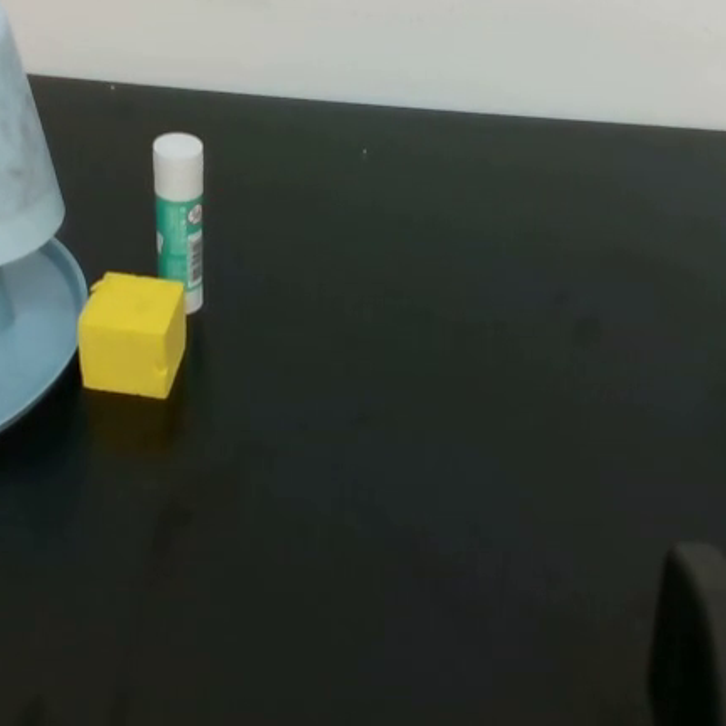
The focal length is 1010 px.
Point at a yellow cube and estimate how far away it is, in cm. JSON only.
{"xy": [131, 330], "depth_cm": 33.7}
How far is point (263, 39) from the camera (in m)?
0.508
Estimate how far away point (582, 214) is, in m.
0.460
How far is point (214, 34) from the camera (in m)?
0.506
